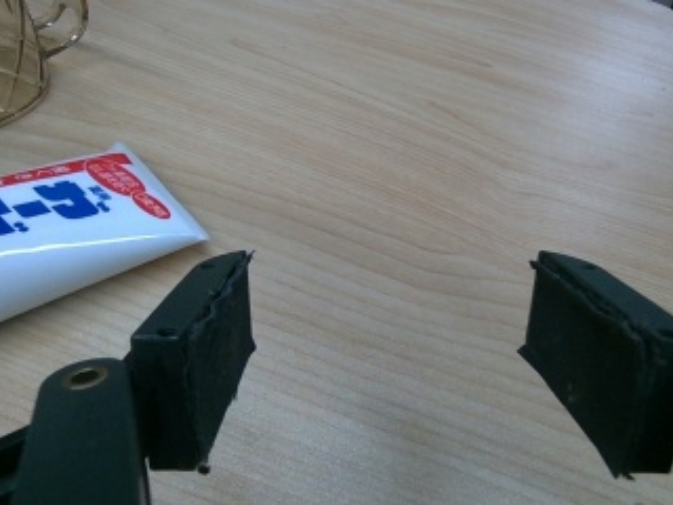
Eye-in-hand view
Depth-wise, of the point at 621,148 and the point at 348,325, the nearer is the point at 348,325.
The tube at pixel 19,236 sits 133 millimetres from the camera.
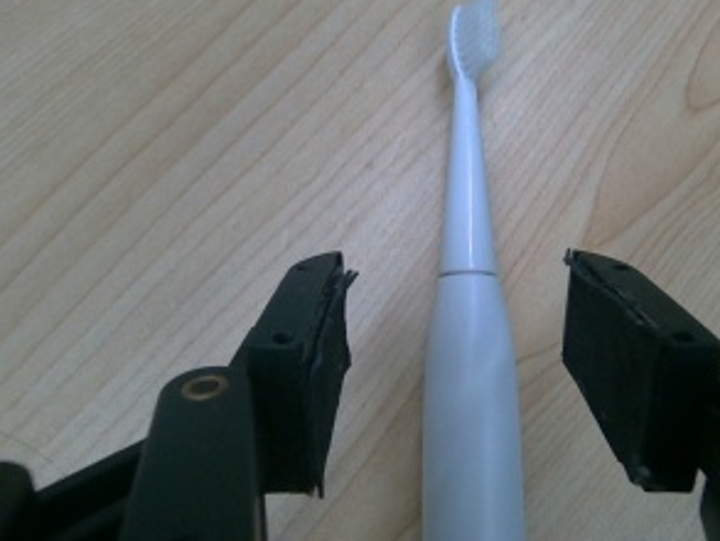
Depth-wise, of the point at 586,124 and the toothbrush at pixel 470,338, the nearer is the toothbrush at pixel 470,338.
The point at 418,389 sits 151 millimetres from the camera.
